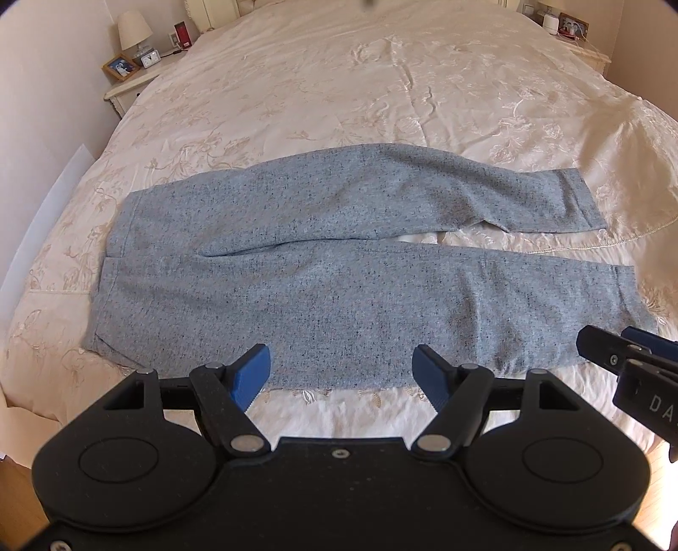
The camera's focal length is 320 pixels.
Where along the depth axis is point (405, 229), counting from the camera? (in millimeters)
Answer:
388
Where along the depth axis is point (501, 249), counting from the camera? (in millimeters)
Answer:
376
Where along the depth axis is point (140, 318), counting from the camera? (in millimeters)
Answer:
357
